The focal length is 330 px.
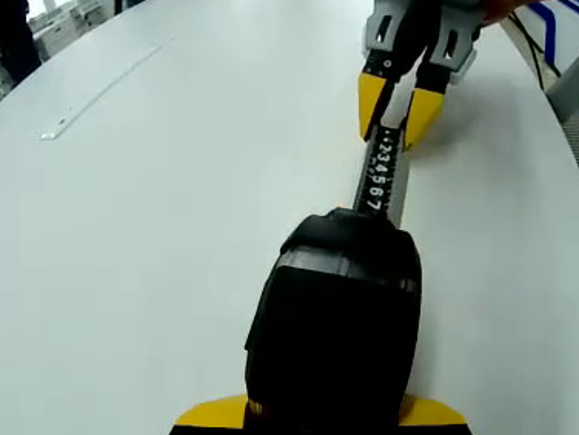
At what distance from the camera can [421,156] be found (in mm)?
226

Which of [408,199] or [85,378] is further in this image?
[408,199]

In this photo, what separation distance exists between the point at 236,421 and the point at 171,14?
2.823 feet

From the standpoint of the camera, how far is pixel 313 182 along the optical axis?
0.219 metres

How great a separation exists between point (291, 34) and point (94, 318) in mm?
426

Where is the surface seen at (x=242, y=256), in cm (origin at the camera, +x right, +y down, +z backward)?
(-2.7, 2.2, -18.7)

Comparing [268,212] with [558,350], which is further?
[268,212]

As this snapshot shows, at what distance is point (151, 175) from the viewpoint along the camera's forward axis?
24.8 centimetres

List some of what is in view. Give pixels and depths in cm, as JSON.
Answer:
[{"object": "case", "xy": [333, 337], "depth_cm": 7.0}]

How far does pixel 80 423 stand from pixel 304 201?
19.7 cm

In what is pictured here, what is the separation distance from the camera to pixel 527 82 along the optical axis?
12.18 inches

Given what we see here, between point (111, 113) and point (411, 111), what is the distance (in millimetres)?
332

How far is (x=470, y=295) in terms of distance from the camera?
0.153 m

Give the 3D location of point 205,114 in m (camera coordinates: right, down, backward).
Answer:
(-0.082, -0.098, -0.295)

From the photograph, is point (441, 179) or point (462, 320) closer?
point (462, 320)

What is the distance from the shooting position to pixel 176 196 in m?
0.227

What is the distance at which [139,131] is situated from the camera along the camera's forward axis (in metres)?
0.296

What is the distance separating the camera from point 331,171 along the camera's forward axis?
0.734 feet
